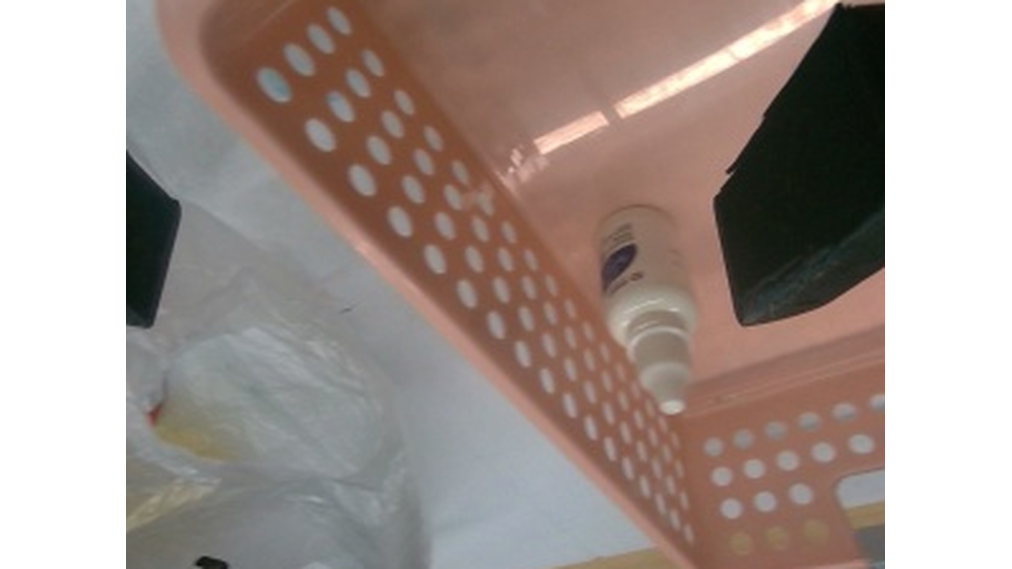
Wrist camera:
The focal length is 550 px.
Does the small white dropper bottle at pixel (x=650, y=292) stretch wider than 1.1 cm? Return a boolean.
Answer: True
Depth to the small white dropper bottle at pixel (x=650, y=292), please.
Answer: Approx. 17.8 cm.
